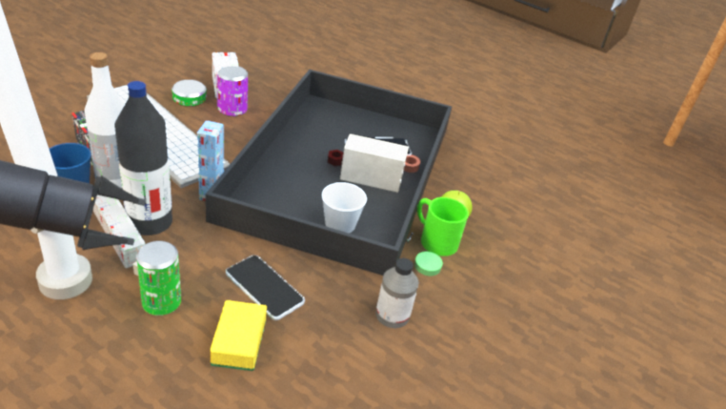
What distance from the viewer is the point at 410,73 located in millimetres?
1954

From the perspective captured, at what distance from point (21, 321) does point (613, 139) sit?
1.52m

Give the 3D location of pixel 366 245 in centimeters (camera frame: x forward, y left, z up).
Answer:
(123.4, -0.6, -7.9)

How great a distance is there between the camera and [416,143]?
1651 millimetres

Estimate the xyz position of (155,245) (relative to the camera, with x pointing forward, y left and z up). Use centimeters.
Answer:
(108.2, 34.8, -6.9)

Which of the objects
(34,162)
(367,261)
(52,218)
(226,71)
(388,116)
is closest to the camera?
(52,218)

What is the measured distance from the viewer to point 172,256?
1.07 metres

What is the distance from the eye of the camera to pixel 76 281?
3.655ft

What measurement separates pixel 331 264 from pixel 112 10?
4.200ft

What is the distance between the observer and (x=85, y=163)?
1.29 m

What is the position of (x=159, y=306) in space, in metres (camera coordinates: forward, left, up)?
(1.103, 0.348, -0.174)

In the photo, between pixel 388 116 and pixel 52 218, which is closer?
pixel 52 218

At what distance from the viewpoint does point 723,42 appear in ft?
5.31

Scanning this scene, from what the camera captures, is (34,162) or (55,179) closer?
(55,179)

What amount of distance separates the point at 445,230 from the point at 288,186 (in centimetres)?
37.9

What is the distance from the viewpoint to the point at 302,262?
1.27m

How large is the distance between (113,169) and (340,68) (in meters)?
0.83

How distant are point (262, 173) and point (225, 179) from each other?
0.485 ft

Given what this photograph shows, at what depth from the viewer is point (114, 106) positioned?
1.24m

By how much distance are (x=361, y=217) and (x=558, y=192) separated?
1.704ft

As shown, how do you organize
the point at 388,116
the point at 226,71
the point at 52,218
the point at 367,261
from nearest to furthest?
the point at 52,218 → the point at 367,261 → the point at 226,71 → the point at 388,116

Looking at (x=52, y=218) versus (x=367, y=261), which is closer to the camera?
(x=52, y=218)

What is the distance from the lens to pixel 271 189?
1428 millimetres
